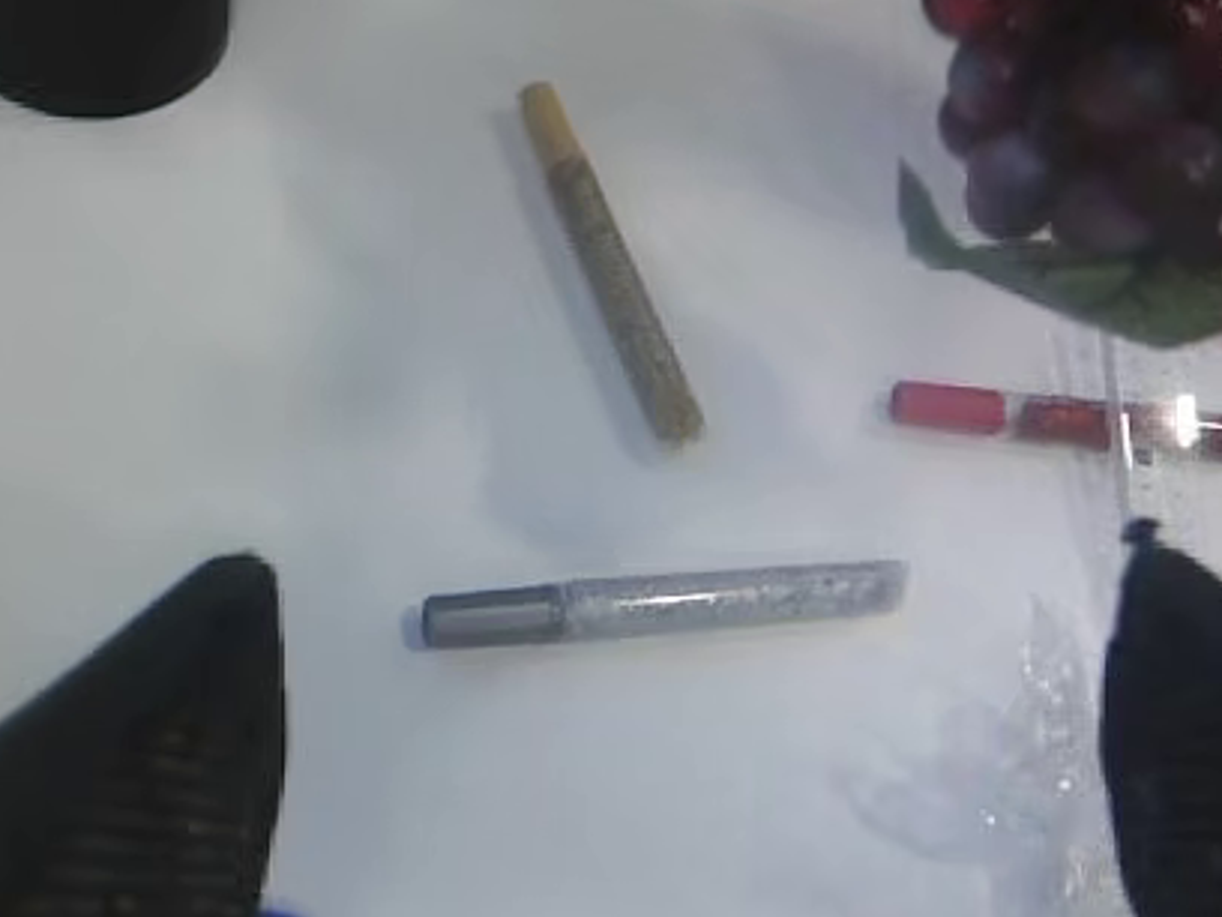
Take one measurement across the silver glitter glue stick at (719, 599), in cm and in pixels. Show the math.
Real span ≈ 12.8 cm
Opposite edges: (425, 621), (903, 586)
Span in pixels = √((903 - 425)² + (621 - 586)²) = 479 px
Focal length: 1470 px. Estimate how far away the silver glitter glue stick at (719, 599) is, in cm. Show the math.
Depth = focal length · real span / span in pixels = 1470 · 12.8 / 479 = 39.3 cm
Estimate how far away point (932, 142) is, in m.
0.517
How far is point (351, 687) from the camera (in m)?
0.351
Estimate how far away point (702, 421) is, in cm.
41.2
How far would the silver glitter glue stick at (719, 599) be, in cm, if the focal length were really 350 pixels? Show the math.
Depth = focal length · real span / span in pixels = 350 · 12.8 / 479 = 9.4 cm
